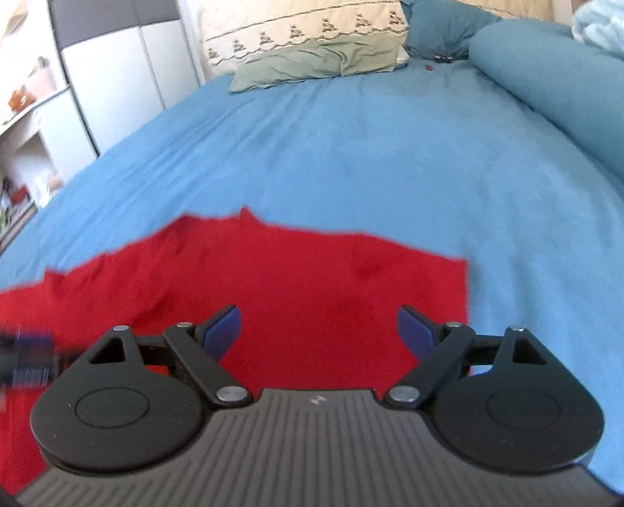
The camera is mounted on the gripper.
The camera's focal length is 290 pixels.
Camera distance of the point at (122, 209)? 44.6 centimetres
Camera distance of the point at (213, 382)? 6.4 centimetres
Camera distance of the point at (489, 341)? 8.1 centimetres
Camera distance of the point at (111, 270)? 30.4 centimetres
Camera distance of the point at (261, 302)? 23.5 centimetres
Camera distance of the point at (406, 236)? 28.5 centimetres
